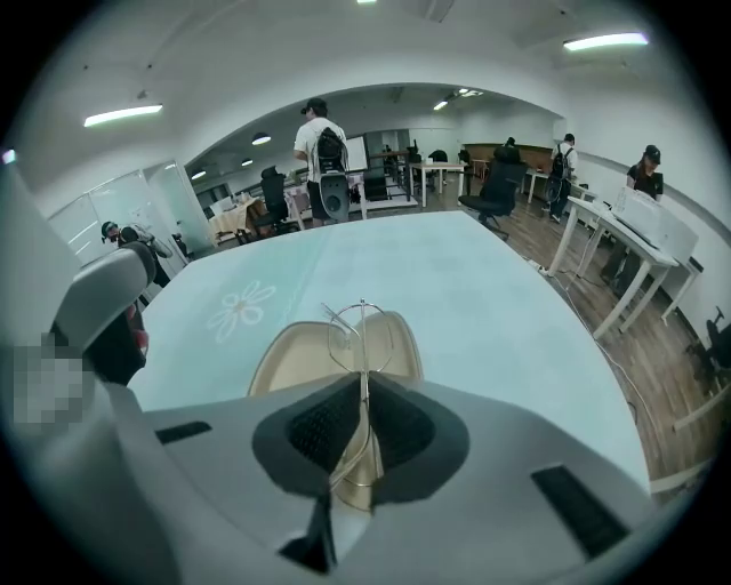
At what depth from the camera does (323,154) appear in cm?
131.2

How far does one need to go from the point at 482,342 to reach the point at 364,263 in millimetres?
245

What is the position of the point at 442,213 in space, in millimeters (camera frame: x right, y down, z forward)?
(241, -237, 487)

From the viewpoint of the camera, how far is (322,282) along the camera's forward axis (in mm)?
315

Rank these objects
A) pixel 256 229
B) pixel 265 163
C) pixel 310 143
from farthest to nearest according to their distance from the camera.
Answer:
1. pixel 265 163
2. pixel 256 229
3. pixel 310 143

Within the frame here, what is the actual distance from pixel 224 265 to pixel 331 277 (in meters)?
0.41

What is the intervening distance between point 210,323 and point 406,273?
0.39 meters

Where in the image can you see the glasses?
[355,331]

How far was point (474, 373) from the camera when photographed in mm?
155

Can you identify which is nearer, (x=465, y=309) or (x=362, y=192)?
(x=465, y=309)

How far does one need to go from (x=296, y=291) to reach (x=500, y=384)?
0.33 metres

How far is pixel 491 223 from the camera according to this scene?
1914 millimetres

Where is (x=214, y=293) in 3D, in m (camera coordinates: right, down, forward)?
(-0.376, 0.010, 0.348)

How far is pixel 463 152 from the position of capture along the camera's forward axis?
4.34m

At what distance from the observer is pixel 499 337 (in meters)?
0.18

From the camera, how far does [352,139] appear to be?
5.188ft

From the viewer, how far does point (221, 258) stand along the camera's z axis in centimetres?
51.0

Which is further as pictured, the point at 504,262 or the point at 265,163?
the point at 265,163
